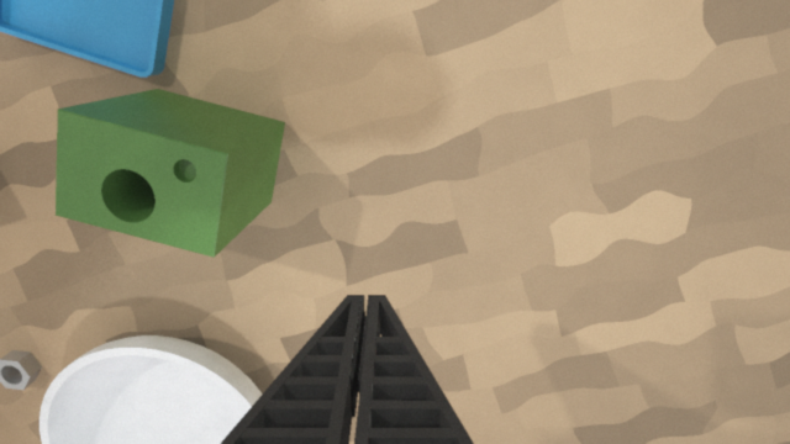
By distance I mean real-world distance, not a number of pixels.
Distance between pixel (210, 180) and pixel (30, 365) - 8.3 in
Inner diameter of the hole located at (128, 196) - 0.8 in
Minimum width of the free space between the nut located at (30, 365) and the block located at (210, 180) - 5.6 in
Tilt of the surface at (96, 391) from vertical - 50°
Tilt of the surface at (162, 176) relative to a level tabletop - 0°
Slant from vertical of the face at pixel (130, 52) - 90°
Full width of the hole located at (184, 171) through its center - 0.3 in
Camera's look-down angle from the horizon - 70°
